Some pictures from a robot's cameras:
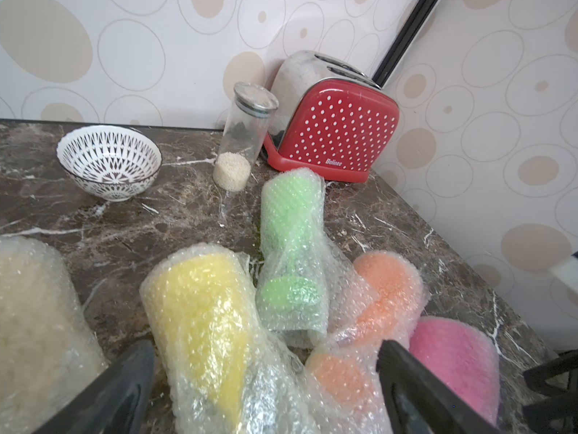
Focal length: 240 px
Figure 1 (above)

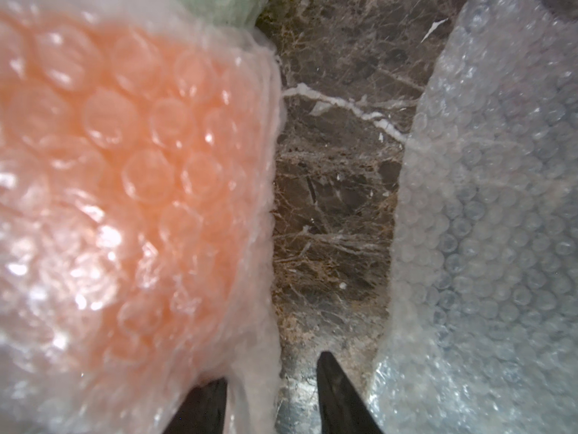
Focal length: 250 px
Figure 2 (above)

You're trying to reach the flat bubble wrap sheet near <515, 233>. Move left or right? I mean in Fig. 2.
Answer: right
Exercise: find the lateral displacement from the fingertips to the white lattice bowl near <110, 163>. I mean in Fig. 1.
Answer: left: 22.0 centimeters
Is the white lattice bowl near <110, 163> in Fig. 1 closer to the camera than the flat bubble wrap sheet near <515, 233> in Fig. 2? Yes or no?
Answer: no
